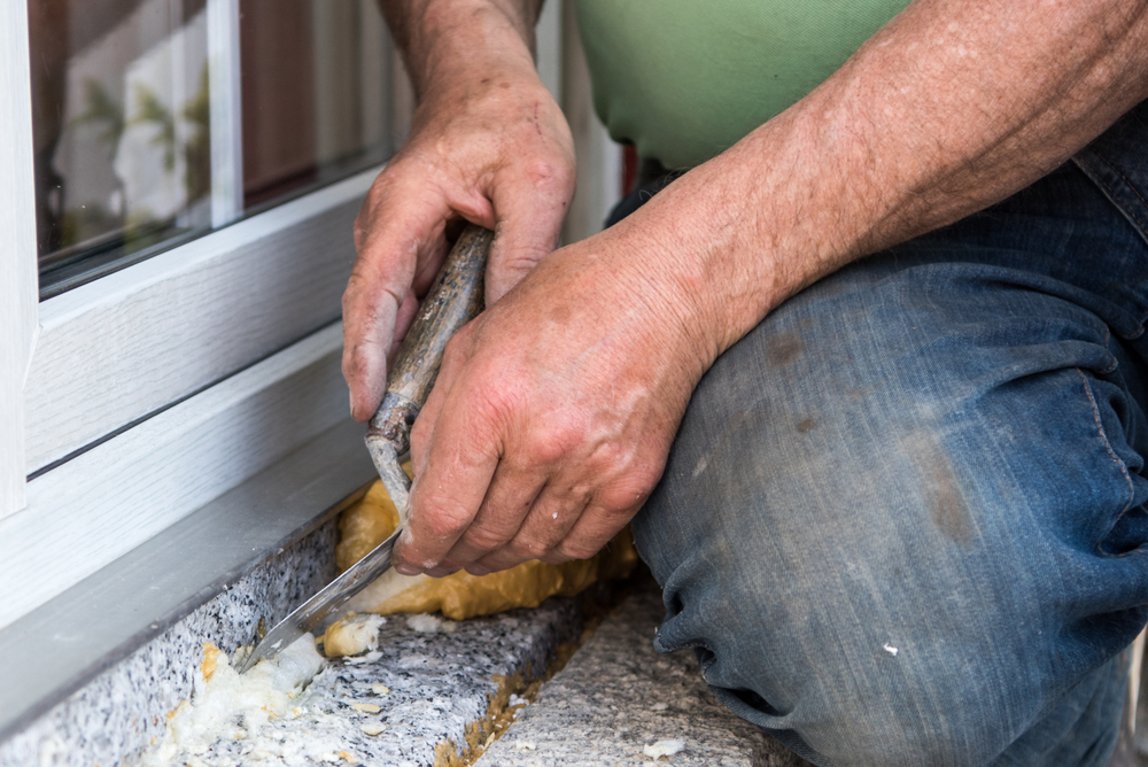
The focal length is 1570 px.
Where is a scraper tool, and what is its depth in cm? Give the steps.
Position in the image: (397, 425)
Endpoints: (246, 669), (483, 229)
Span in pixels = √((483 − 246)² + (669 − 229)²) = 500 px
True span ≈ 22.0 cm
Depth = focal length × true span ÷ span in pixels = 1570 × 22.0 ÷ 500 = 69.1 cm
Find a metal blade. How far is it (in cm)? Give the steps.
Position in the image: (324, 603)
Endpoints: (239, 672), (401, 531)
Span in pixels = √((401 − 239)² + (672 − 531)²) = 215 px
True span ≈ 9.5 cm
Depth = focal length × true span ÷ span in pixels = 1570 × 9.5 ÷ 215 = 69.4 cm
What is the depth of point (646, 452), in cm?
65.7
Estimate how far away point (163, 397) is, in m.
0.714
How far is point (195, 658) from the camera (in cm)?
65.7
